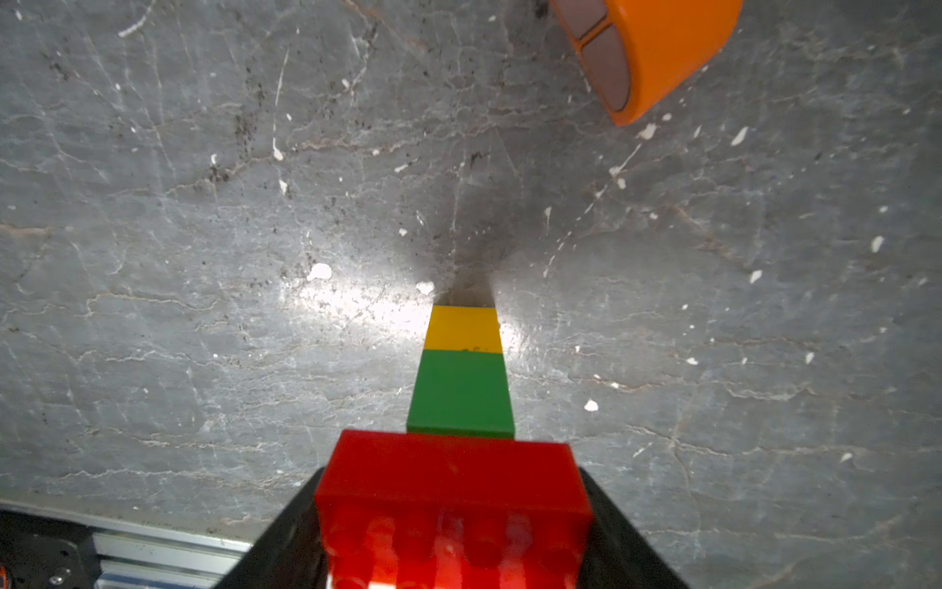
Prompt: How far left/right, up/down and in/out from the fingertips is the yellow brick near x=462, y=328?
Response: right 0.003 meters / up 0.012 meters / forward 0.060 meters

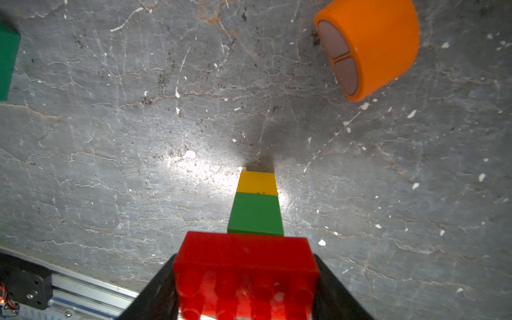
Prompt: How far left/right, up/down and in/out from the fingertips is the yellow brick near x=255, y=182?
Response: right 0.006 meters / up 0.006 meters / forward 0.062 meters

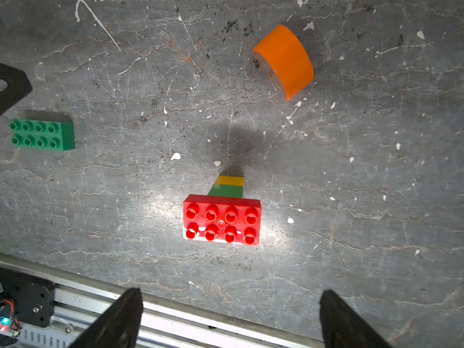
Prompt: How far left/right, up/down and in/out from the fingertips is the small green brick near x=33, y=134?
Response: left 0.239 meters / up 0.012 meters / forward 0.187 meters

